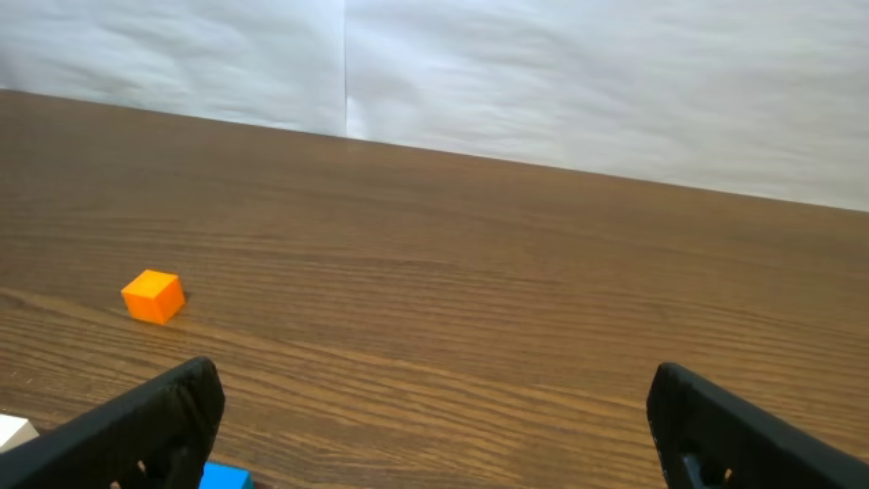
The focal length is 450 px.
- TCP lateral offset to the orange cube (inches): left by 8.1
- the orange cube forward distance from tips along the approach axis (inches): 7.4
